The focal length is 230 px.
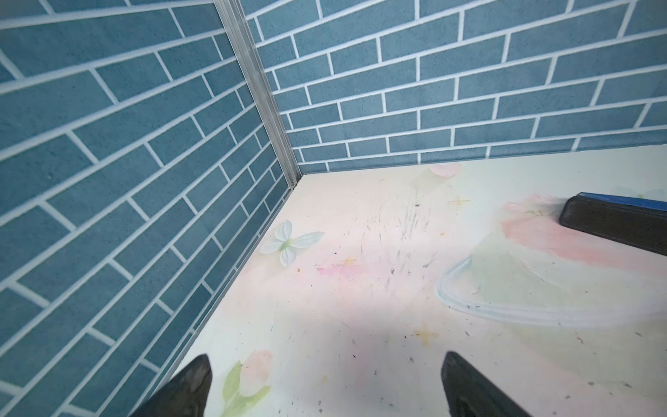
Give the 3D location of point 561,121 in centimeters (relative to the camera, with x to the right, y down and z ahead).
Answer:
(39.1, -15.9, 38.9)

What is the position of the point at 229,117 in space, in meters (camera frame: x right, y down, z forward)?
(-0.196, -0.199, 0.471)

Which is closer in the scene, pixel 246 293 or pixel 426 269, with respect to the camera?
pixel 426 269

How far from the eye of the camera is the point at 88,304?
0.274 metres

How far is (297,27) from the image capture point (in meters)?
0.404

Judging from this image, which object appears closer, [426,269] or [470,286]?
[470,286]

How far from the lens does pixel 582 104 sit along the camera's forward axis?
1.209 ft

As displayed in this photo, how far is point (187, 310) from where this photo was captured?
1.267 feet

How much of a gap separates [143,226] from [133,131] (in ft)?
0.399

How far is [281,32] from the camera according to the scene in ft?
1.353

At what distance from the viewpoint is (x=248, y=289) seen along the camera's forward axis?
0.343 meters

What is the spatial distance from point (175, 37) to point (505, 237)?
21.79 inches

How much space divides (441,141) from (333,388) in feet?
1.425

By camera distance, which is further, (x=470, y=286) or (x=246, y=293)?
(x=246, y=293)

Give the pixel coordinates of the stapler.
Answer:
(614, 223)

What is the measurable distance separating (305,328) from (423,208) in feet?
0.804

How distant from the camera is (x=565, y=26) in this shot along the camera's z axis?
325 mm

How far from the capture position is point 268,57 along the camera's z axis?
0.440 meters
